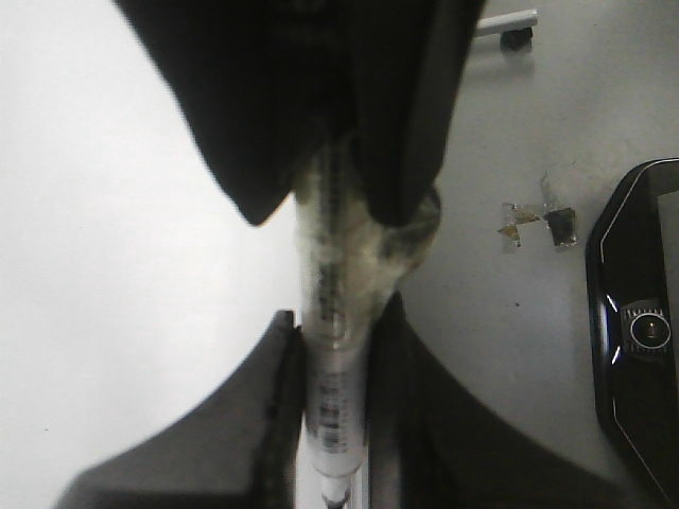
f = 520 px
Measured from the camera, is pixel [524, 147] farther than pixel [349, 110]? Reply YES or NO.
YES
How far off is pixel [502, 16] from pixel [539, 100]? Tell me briefly.
My estimate is 172 millimeters.
From the camera's point of view, is pixel [539, 100] or pixel [546, 471] farther away? Tell me briefly.
Pixel [539, 100] is deeper.
please estimate depth for pixel [324, 467]
Tell me briefly.
Somewhere near 111 millimeters.
